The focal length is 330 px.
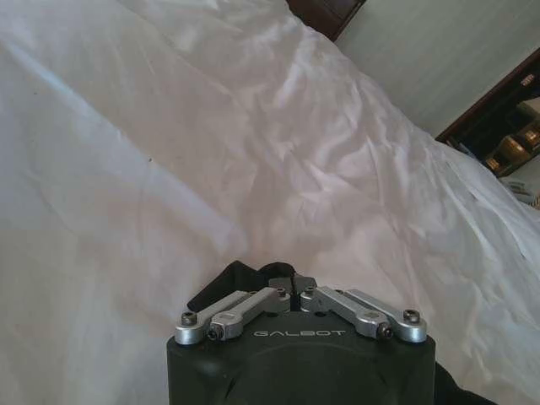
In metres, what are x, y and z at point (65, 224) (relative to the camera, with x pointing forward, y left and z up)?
(0.181, 0.113, -0.010)

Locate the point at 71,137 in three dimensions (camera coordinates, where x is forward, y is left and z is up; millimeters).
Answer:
(206, 125, 43)

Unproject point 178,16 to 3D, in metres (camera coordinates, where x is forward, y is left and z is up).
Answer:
(0.449, 0.126, 0.259)

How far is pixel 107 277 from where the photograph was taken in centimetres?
18.0

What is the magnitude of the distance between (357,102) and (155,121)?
695 mm

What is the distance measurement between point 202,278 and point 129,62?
0.656 feet

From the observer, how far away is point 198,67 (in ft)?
1.320

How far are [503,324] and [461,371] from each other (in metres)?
0.238

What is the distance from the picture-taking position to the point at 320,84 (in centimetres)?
74.5

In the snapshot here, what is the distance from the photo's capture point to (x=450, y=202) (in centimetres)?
82.5

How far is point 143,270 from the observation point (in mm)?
195

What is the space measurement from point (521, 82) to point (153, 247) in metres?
3.830

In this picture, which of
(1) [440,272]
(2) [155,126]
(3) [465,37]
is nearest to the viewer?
(2) [155,126]

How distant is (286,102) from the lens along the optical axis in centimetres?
55.6

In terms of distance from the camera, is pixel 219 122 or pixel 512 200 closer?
pixel 219 122

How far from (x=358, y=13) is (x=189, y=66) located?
10.410 ft

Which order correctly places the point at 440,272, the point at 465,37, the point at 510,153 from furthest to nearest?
the point at 465,37, the point at 510,153, the point at 440,272

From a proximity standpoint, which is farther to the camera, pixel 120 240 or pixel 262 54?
pixel 262 54

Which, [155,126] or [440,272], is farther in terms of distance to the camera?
[440,272]

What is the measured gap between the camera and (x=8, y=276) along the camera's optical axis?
0.491 ft

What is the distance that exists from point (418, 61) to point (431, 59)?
0.122 m

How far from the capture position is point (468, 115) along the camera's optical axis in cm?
323.6

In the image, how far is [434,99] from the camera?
3304 mm
